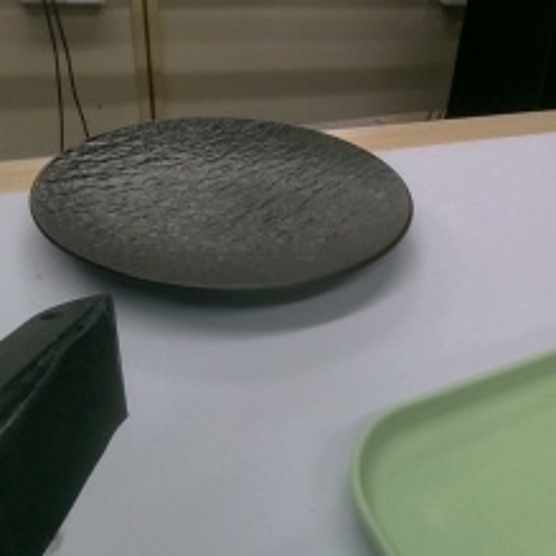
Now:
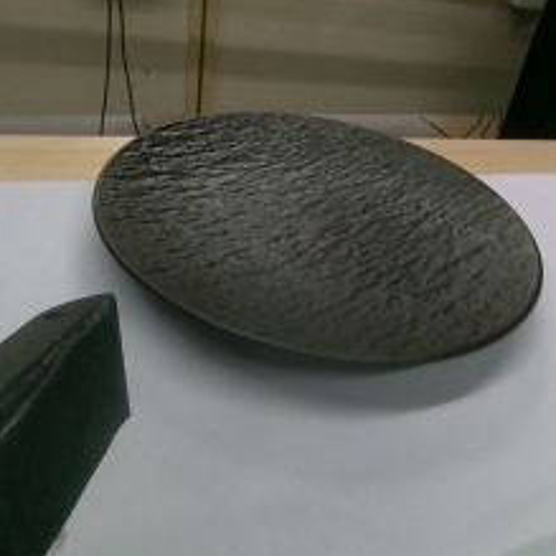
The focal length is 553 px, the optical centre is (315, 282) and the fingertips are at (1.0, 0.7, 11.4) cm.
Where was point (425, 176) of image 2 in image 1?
[323, 154]
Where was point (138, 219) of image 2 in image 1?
[70, 211]
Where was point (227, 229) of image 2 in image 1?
[148, 213]
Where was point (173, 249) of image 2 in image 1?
[100, 230]
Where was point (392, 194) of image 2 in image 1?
[295, 172]
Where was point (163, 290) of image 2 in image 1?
[91, 258]
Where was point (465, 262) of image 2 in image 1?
[352, 216]
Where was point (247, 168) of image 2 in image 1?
[167, 165]
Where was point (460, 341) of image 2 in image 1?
[333, 270]
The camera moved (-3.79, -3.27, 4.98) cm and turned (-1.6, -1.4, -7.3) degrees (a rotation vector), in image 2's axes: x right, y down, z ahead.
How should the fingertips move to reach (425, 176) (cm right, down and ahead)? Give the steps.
Same point in image 1: (323, 154)
Lens distortion: small
With the camera's turn undone = (323, 154) rotated by (1.6, 1.4, 7.3) degrees = (354, 140)
Disparity in x = 354 - 425 = -71 px
Pixels from centre = 354 - 315 = 39 px
Depth = (focal length * move right - pixels from centre * move ahead) / disparity = (553 * (-3.79) - 39 * 4.98) / (-71) = (-2095.87 - 194.22) / (-71) = -2290.09 / (-71) = 32.3 cm
Right of the camera = (x - centre x) * depth / focal length = (425 - 315) * 32.3 / 553 = 6.4 cm
Down from the camera = (y - centre y) * depth / focal length = (176 - 282) * 32.3 / 553 = -6.2 cm
From the fingertips = (right, down, depth) - fingertips = (6.4, -6.2, 32.3) - (1.0, 0.7, 11.4) = (5.4, -6.9, 20.9) cm
Would the fingertips close on that exact spot? no
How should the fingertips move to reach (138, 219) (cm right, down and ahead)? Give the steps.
Same point in image 1: (70, 211)
Lens distortion: small
With the camera's turn undone = (70, 211) rotated by (1.6, 1.4, 7.3) degrees = (97, 166)
Disparity in y = 166 - 219 = -53 px
Pixels from centre = 166 - 282 = -116 px
Depth = (focal length * move down - pixels from centre * move ahead) / disparity = (553 * (-3.27) - (-116) * 4.98) / (-53) = (-1808.31 - (-577.68)) / (-53) = -1230.63 / (-53) = 23.2 cm
Right of the camera = (x - centre x) * depth / focal length = (138 - 315) * 23.2 / 553 = -7.4 cm
Down from the camera = (y - centre y) * depth / focal length = (219 - 282) * 23.2 / 553 = -2.6 cm
From the fingertips = (right, down, depth) - fingertips = (-7.4, -2.6, 23.2) - (1.0, 0.7, 11.4) = (-8.4, -3.3, 11.8) cm
Would the fingertips close on that exact spot? no
